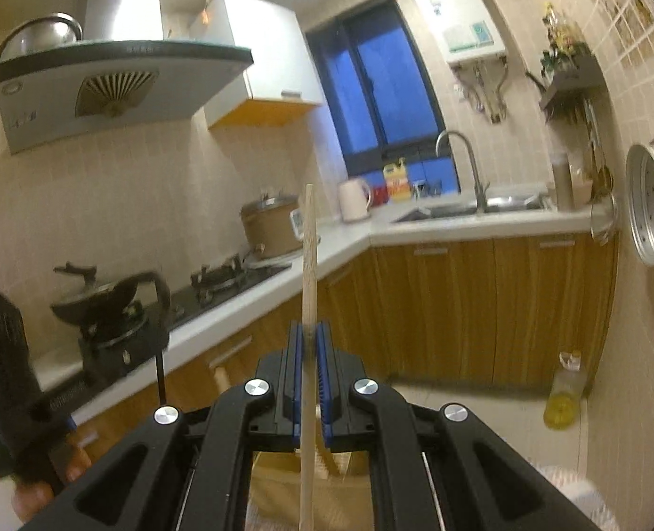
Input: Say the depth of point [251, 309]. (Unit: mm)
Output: 737
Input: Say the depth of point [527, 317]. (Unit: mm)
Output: 912
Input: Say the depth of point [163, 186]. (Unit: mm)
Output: 1076
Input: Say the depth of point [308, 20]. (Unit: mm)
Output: 1483
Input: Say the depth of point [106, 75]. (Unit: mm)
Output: 540
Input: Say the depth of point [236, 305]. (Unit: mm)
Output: 730
